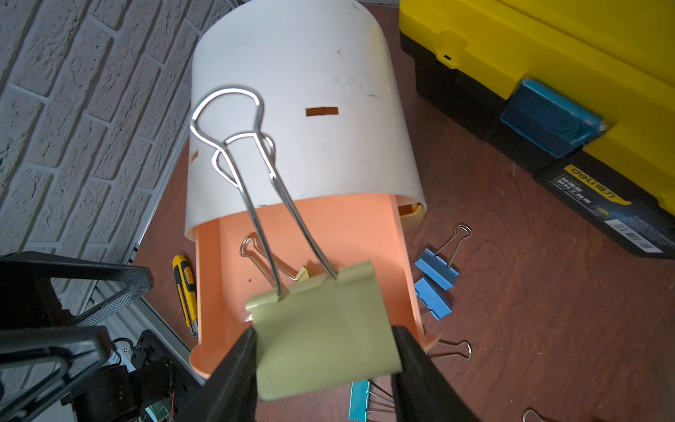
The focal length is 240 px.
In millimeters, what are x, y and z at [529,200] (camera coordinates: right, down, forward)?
(266, -8, 310)

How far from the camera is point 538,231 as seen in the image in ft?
0.994

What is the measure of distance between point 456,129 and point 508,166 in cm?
8.5

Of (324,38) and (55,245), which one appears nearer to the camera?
(324,38)

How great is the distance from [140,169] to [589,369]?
2.758 feet

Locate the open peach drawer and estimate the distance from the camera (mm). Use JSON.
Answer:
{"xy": [351, 233], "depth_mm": 194}

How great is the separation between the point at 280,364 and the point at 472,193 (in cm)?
34.4

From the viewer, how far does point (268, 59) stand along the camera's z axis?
172 mm

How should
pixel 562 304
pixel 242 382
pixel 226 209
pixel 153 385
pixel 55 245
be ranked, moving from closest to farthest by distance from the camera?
pixel 242 382 < pixel 226 209 < pixel 562 304 < pixel 153 385 < pixel 55 245

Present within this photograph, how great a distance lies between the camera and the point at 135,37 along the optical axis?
1.551 ft

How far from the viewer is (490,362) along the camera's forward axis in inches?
11.85

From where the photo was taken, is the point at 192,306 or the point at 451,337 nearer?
the point at 451,337

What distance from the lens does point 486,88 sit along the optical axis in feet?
0.735

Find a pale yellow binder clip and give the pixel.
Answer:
(317, 321)

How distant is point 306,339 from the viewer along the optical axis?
81 mm

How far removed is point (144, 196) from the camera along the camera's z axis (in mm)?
593

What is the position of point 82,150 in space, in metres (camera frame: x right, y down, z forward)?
(-0.481, -0.105, 0.465)

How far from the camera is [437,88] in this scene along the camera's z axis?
0.309 metres

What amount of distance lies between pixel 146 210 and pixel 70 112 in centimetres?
24.8
